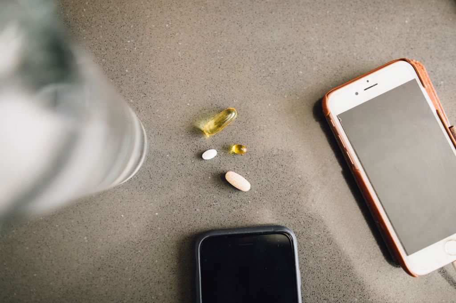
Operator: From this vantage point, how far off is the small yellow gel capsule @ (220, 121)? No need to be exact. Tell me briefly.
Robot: The z-distance from the camera to the small yellow gel capsule @ (220, 121) is 24 cm.
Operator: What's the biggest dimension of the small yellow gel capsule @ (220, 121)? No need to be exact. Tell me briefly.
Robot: The overall length of the small yellow gel capsule @ (220, 121) works out to 3 cm.
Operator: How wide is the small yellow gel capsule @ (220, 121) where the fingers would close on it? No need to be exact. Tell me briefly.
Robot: The small yellow gel capsule @ (220, 121) is approximately 1 cm in width.
